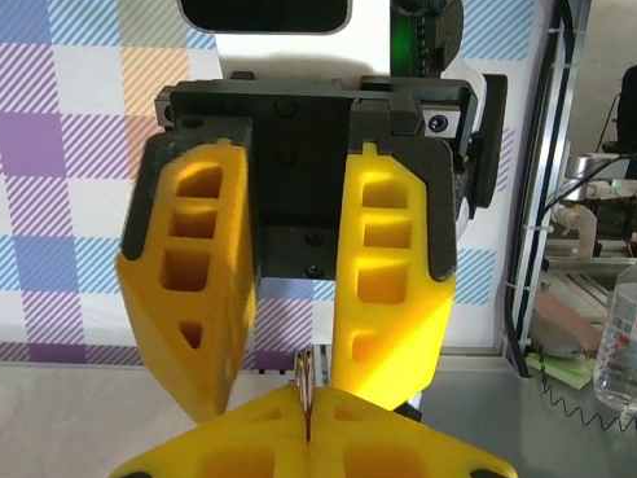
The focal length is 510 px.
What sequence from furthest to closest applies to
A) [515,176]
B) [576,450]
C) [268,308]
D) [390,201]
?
[268,308]
[515,176]
[576,450]
[390,201]

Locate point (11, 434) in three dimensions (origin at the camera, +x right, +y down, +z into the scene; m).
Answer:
(-0.352, 0.224, 0.571)

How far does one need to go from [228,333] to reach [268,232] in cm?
5.9

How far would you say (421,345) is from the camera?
0.343 ft

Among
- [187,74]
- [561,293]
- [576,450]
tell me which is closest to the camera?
[576,450]

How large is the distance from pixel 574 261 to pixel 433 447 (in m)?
1.20

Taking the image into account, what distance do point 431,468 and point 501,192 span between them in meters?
0.70

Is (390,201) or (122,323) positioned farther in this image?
(122,323)

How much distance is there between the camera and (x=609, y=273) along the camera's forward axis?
1.13 meters

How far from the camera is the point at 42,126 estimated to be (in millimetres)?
673

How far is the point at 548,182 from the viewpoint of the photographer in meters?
0.69

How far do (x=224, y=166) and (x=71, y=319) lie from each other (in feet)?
2.46

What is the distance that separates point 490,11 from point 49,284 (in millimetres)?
722

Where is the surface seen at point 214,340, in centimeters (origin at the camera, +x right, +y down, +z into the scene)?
(-2.1, 2.0, 10.0)

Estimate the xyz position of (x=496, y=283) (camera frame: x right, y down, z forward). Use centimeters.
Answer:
(26.3, 6.5, 75.9)

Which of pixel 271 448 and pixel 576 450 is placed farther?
pixel 576 450

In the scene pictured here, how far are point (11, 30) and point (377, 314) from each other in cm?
72.4

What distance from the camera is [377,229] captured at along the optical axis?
0.383 feet

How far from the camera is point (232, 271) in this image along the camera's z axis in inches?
4.37

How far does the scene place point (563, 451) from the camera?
1.937ft

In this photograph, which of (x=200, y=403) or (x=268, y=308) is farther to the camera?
(x=268, y=308)

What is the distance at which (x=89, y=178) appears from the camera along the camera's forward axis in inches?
27.49

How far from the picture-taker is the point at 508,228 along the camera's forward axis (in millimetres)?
730
